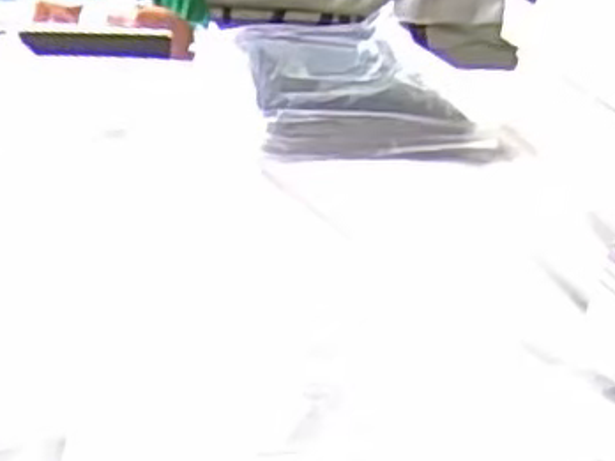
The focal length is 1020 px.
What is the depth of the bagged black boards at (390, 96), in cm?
127.7
